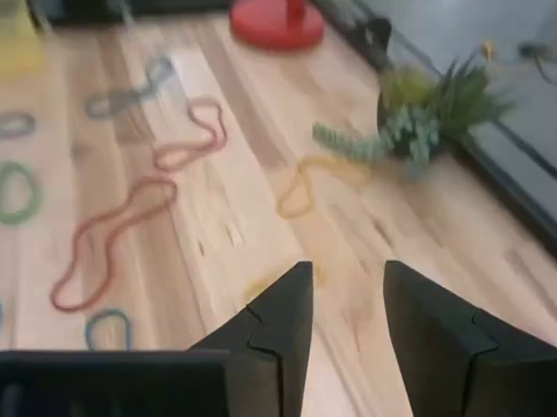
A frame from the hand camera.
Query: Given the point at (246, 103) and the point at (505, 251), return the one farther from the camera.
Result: point at (246, 103)
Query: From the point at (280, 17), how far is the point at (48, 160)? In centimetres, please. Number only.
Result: 38.4
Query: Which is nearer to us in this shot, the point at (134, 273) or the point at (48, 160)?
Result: point at (134, 273)
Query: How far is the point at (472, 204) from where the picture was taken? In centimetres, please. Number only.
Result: 38.2
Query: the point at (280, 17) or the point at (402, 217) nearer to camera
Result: point at (402, 217)
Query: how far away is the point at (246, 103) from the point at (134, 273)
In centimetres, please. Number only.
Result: 25.5
